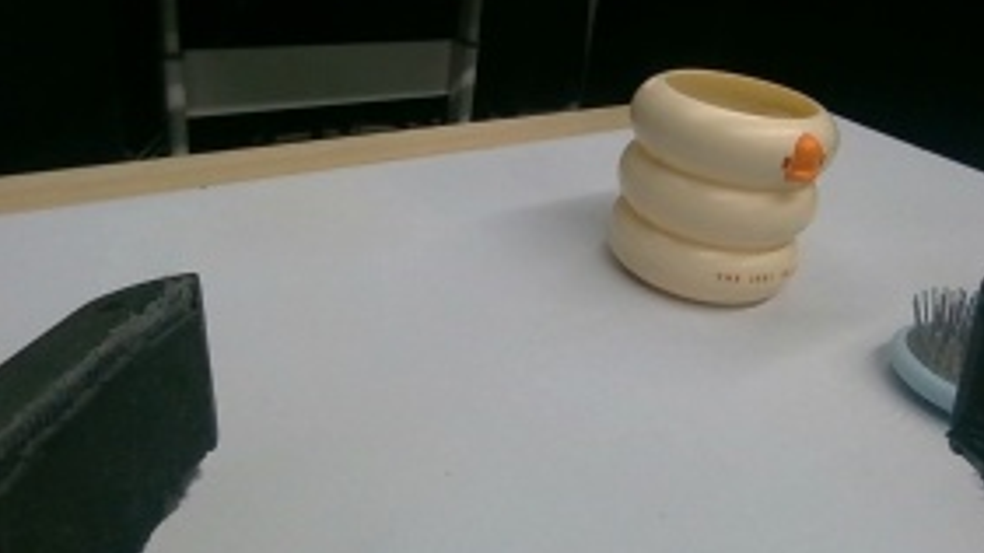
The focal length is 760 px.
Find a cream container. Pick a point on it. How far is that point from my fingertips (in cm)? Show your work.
Where the fingertips would meet: pixel (579, 302), depth: about 11.4 cm
Cream container: pixel (719, 187), depth: about 35.8 cm
Ahead = object depth - fingertip depth = 35.8 - 11.4 = 24.4 cm
Right of the fingertips: about 8.7 cm
Down from the fingertips: about -3.8 cm
Total distance = sqrt(ahead^2 + right^2 + down^2) = sqrt(24.4^2 + 8.7^2 + (-3.8)^2) = 26.2 cm
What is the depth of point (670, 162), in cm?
36.4
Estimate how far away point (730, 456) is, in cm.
29.3
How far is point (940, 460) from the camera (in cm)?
30.8
